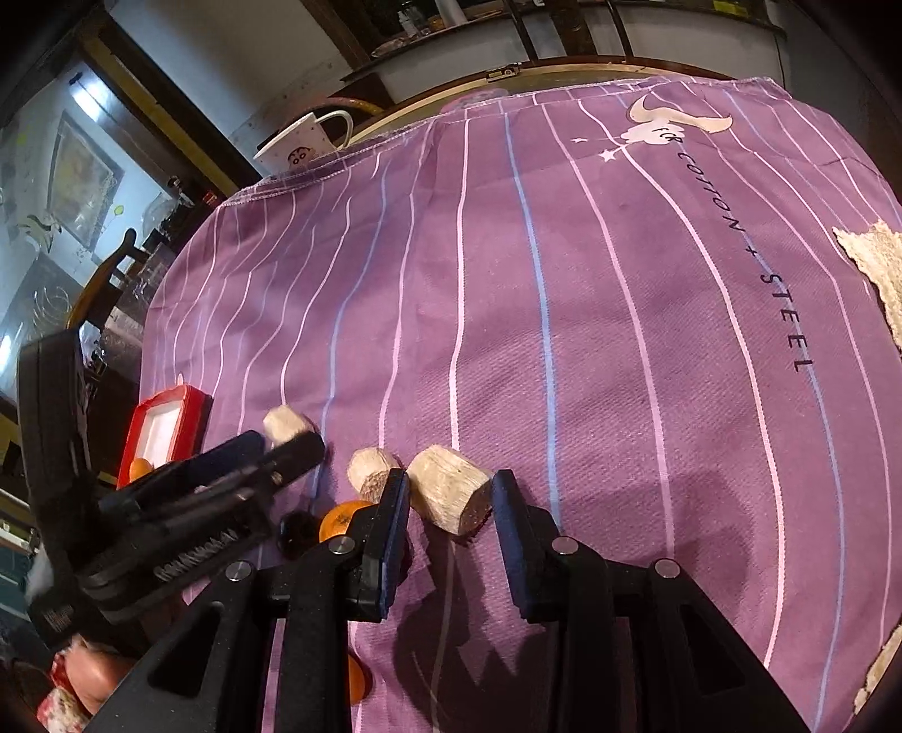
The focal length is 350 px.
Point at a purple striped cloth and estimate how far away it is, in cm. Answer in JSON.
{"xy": [602, 291], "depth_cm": 15.1}
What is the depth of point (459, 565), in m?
0.12
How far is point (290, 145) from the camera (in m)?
0.32
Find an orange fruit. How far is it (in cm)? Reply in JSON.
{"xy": [336, 522], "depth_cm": 12.2}
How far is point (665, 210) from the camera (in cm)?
14.6
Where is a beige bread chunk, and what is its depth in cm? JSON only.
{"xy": [449, 489], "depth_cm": 12.1}
